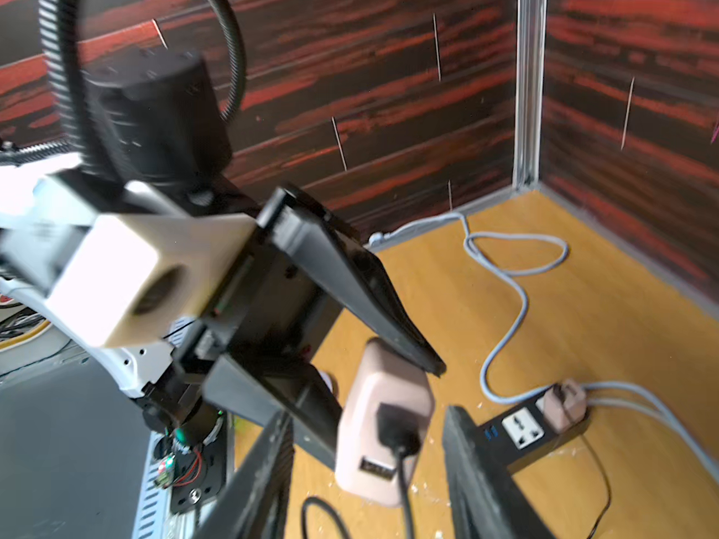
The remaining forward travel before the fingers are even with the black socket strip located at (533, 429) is 22.8 centimeters.
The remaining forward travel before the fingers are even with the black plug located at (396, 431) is 1.8 centimeters.
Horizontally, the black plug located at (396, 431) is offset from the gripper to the right.
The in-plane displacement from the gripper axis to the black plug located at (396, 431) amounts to 1.2 centimeters right and 2.7 centimeters down.
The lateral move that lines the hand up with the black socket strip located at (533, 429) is 20.6 centimeters right.
